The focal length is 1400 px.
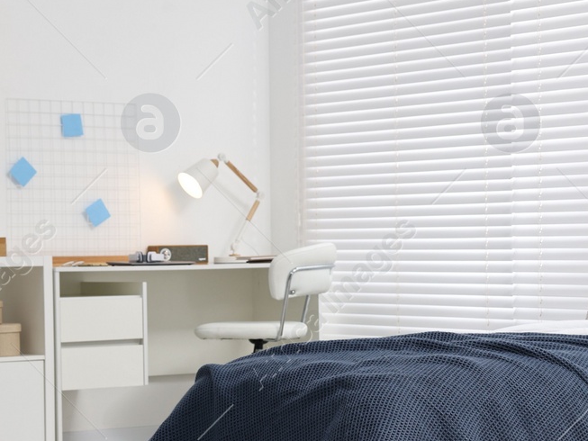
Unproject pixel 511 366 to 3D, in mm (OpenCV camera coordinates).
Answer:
(548, 367, 3479)

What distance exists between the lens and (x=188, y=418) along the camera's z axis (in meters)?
3.64

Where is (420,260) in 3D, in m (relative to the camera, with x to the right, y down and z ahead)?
(0.56, 0.18, 6.16)

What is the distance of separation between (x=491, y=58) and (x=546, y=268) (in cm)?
93

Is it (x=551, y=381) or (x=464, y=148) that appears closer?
(x=551, y=381)

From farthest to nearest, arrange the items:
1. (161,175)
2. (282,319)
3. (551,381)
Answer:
1. (161,175)
2. (282,319)
3. (551,381)

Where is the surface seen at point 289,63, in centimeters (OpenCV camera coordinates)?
(-2, -75, 675)

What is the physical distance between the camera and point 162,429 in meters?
3.71

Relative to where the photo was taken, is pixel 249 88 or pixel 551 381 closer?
pixel 551 381

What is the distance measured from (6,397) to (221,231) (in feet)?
5.06

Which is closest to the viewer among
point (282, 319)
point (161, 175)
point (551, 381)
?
point (551, 381)

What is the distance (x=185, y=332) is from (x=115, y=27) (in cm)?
142

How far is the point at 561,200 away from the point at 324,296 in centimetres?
148

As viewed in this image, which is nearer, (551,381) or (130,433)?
(551,381)

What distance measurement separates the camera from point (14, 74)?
6.03 metres

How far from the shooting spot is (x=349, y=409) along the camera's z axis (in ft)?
10.5

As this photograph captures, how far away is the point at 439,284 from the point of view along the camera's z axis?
6.05 metres

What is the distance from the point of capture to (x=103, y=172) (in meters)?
6.24

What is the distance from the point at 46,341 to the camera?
5.51 meters

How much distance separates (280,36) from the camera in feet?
22.4

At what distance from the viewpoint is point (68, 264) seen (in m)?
5.75

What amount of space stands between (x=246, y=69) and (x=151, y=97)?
576mm

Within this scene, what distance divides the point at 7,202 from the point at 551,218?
2.28m
